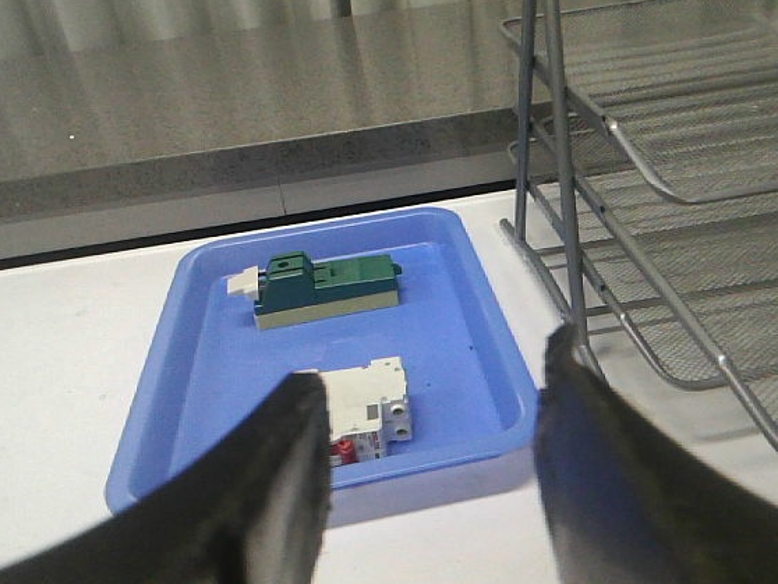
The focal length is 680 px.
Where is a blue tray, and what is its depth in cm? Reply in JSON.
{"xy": [211, 368], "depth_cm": 53.3}
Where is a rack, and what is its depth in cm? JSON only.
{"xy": [706, 193], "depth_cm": 36.7}
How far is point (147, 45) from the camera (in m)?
1.152
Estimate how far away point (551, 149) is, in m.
0.505
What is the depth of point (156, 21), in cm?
114.1
